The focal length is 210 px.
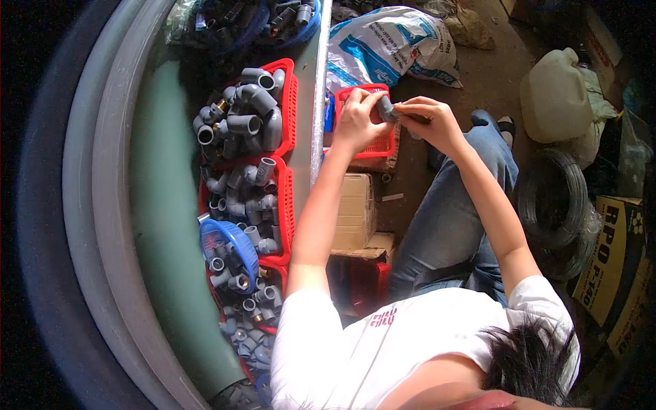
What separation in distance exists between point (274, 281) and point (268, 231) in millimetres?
116

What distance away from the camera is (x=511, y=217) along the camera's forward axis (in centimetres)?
27.3

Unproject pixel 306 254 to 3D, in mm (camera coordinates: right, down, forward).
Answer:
(-57, 76, 358)

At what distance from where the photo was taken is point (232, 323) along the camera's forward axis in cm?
45.4

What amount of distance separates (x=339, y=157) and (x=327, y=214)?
0.103 meters

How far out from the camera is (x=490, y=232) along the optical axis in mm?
308

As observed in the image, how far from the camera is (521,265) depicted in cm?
24.3

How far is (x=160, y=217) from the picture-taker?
0.390 metres

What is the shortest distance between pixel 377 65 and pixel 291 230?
0.783 metres

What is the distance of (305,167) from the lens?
0.415 meters

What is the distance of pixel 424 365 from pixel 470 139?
38.2 centimetres

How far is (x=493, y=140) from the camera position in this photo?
31.6cm

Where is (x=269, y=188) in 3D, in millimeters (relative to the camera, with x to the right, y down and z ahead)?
(-132, -42, 382)

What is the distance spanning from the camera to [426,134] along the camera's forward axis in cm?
31.7

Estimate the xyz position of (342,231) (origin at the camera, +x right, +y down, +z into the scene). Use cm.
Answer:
(0.9, 7.3, 74.0)

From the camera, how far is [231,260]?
1.273 ft

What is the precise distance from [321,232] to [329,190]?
0.074m
